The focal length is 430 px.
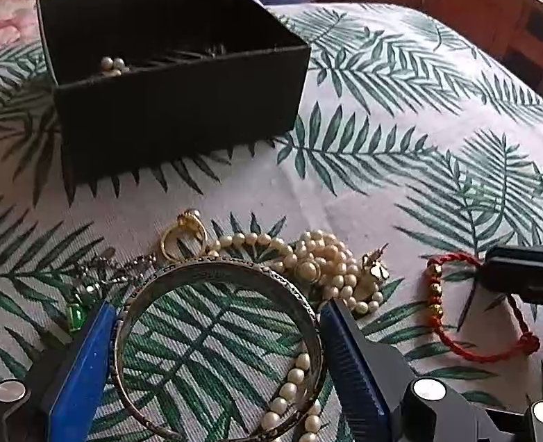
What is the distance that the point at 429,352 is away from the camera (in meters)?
0.17

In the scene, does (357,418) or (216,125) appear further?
(216,125)

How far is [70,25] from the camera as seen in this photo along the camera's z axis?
236 millimetres

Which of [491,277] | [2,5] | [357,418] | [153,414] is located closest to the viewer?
[357,418]

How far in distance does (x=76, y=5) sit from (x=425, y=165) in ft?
0.80

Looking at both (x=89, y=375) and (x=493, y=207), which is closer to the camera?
(x=89, y=375)

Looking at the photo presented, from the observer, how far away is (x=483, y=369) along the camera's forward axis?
0.16 m

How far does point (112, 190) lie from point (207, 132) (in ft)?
0.19

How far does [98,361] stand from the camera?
0.316 feet

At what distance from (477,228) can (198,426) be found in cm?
17.6

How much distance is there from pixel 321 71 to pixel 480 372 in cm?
23.2

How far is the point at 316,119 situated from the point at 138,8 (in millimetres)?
143

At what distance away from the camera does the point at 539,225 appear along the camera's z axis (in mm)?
232

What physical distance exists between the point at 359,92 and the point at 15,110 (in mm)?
234

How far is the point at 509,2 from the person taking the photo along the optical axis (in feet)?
3.46

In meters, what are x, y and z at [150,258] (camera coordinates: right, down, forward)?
(-0.051, 0.016, 0.175)

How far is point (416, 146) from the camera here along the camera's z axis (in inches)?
10.21

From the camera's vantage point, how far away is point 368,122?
0.27 metres

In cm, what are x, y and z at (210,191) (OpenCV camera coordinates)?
(-3.0, -1.4, 20.7)

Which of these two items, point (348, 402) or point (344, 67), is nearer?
point (348, 402)

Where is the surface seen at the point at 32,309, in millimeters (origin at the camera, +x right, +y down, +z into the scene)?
(-94, 37, 149)

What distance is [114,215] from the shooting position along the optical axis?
188 mm

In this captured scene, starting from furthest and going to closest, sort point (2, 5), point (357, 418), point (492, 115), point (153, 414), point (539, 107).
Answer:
point (2, 5), point (539, 107), point (492, 115), point (153, 414), point (357, 418)
